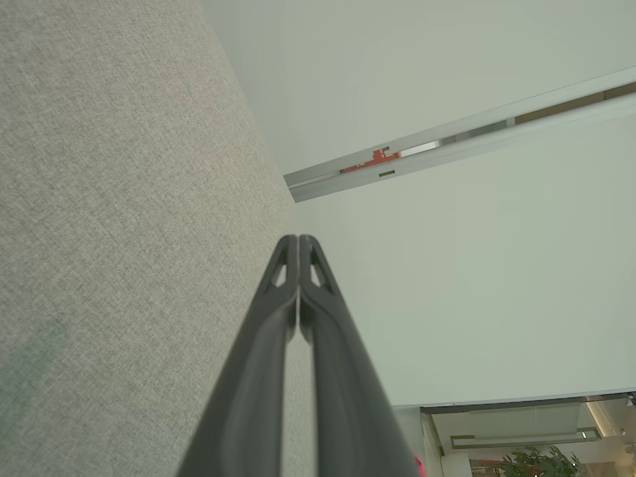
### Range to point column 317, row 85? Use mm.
648mm

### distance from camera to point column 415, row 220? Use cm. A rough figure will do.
80cm

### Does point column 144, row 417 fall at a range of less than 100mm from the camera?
no

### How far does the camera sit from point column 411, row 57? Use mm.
606mm

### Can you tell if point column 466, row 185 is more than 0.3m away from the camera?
yes

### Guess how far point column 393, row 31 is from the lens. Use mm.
585mm

